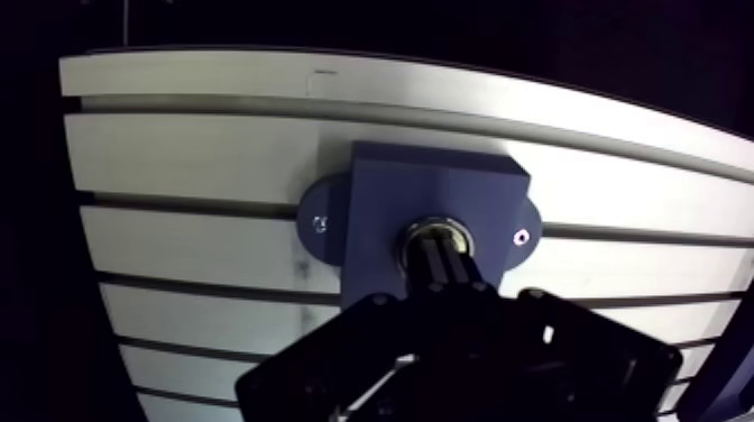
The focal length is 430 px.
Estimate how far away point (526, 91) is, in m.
0.18
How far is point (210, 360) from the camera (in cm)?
24.6
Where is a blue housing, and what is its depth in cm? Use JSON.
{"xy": [370, 202], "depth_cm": 17.3}
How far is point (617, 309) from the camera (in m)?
0.24
